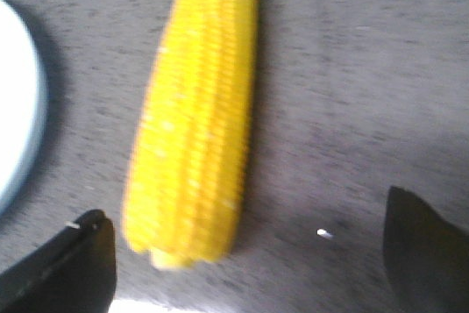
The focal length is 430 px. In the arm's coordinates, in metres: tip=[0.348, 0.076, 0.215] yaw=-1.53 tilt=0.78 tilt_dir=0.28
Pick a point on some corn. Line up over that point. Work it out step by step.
Corn: pixel (187, 167)
Spot straight below the gripper: (303, 263)
Offset right in the image ≈ -0.041 m
Offset up in the image ≈ 0.038 m
Image right, in the arm's axes = (cos(yaw), sin(yaw)) = (cos(-1.53), sin(-1.53)) = (0.041, -0.999)
Image up, in the arm's axes = (-sin(yaw), cos(yaw)) = (0.999, 0.041)
Move = offset right × image right + offset up × image up = -0.041 × (0.041, -0.999) + 0.038 × (0.999, 0.041) = (0.036, 0.043) m
Goal = tip + move = (0.348, 0.076) + (0.036, 0.043) = (0.384, 0.119) m
Distance to move = √(0.036² + 0.043²) = 0.056 m
Already lined up (within 0.02 m)? 0.056 ≥ 0.02, so no
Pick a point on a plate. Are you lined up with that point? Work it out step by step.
Plate: pixel (5, 81)
Spot straight below the gripper: (303, 263)
Offset right in the image ≈ -0.177 m
Offset up in the image ≈ 0.113 m
Image right, in the arm's axes = (cos(yaw), sin(yaw)) = (cos(-1.53), sin(-1.53)) = (0.041, -0.999)
Image up, in the arm's axes = (-sin(yaw), cos(yaw)) = (0.999, 0.041)
Move = offset right × image right + offset up × image up = -0.177 × (0.041, -0.999) + 0.113 × (0.999, 0.041) = (0.106, 0.181) m
Goal = tip + move = (0.348, 0.076) + (0.106, 0.181) = (0.454, 0.257) m
Distance to move = √(0.106² + 0.181²) = 0.210 m
Lined up (within 0.02 m)? 0.210 ≥ 0.02, so no
